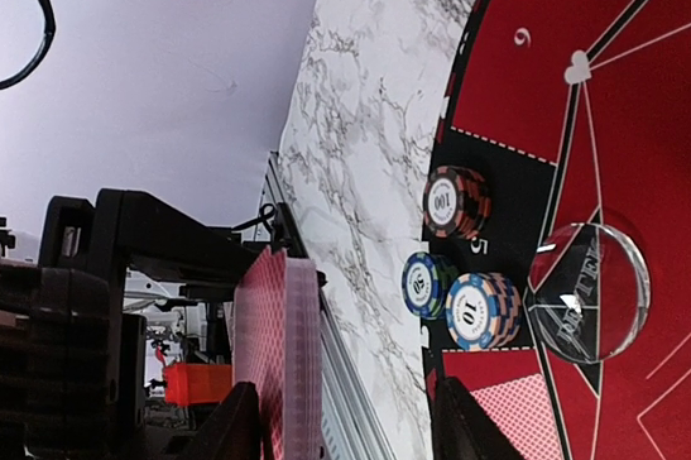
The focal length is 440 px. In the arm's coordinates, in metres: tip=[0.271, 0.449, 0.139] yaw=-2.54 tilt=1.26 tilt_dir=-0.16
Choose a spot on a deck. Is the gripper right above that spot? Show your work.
Deck: pixel (287, 374)
Going straight down, the gripper lands at: (621, 339)
Offset right in the picture ≈ -0.011 m
Offset up in the picture ≈ 0.005 m, ignoring height (the point only appears below the landing spot because of the viewpoint)
Picture right, in the arm's axes = (cos(yaw), sin(yaw)) = (cos(-2.54), sin(-2.54)) = (-0.824, -0.566)
Picture up, in the arm's axes = (-sin(yaw), cos(yaw)) = (0.566, -0.824)
Move = offset right × picture right + offset up × picture up = -0.011 × (-0.824, -0.566) + 0.005 × (0.566, -0.824) = (0.012, 0.002) m
Target = tip + move = (0.271, 0.449) + (0.012, 0.002) = (0.283, 0.451) m
Distance to move = √(0.012² + 0.002²) = 0.012 m
Lined up (within 0.02 m)? 0.012 < 0.02, so yes
